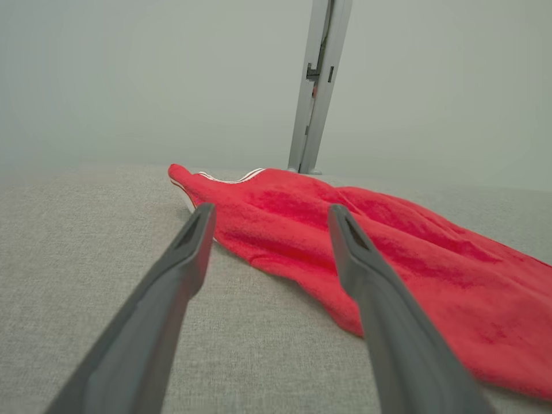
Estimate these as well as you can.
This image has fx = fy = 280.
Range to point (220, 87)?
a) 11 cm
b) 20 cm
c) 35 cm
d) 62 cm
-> d) 62 cm
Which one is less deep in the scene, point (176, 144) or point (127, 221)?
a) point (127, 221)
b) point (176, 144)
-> a) point (127, 221)
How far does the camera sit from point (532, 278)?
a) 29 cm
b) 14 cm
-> a) 29 cm
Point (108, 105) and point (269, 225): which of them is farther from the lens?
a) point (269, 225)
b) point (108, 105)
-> b) point (108, 105)
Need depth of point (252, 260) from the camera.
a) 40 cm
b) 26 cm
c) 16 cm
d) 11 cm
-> b) 26 cm
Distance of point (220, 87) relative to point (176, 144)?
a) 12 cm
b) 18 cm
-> b) 18 cm
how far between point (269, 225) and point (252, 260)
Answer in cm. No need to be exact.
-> 4 cm
